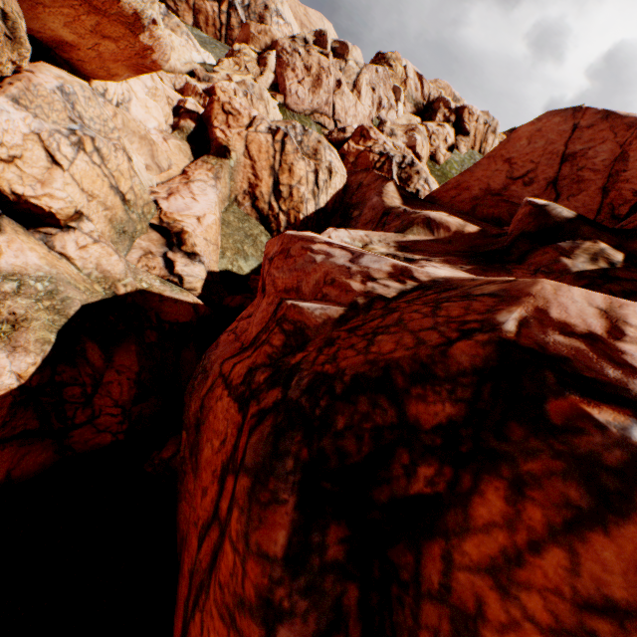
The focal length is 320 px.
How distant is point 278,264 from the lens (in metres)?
10.0

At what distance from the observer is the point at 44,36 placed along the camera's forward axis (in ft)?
42.6

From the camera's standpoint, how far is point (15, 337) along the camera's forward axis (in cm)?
975

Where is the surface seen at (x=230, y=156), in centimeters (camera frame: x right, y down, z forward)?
(-637, -1169, 2302)

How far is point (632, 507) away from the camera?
2682 millimetres

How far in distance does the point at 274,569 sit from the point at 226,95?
3379 centimetres

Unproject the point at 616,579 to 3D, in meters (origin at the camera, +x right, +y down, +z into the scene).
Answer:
(2.44, 2.14, 2.61)

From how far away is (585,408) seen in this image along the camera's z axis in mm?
3133

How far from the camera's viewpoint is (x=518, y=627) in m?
2.93

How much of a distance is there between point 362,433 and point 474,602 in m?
2.06

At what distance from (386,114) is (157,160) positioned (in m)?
38.8

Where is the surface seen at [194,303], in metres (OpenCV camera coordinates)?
(-6.00, -0.75, 15.41)

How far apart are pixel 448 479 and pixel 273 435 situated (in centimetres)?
248

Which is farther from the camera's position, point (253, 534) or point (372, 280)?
point (372, 280)

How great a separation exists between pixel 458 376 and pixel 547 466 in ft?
4.33

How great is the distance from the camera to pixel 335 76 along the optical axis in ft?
119

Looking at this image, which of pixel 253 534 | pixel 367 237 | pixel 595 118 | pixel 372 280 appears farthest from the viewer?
pixel 595 118

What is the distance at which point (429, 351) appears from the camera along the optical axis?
4.49m

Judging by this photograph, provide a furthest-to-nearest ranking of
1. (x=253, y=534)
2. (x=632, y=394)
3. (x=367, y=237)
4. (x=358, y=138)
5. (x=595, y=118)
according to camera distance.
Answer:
(x=358, y=138)
(x=595, y=118)
(x=367, y=237)
(x=253, y=534)
(x=632, y=394)

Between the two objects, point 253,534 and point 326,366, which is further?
point 326,366

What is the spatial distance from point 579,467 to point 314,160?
2644 cm

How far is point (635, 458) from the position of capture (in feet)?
9.04

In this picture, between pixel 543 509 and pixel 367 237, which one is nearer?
pixel 543 509
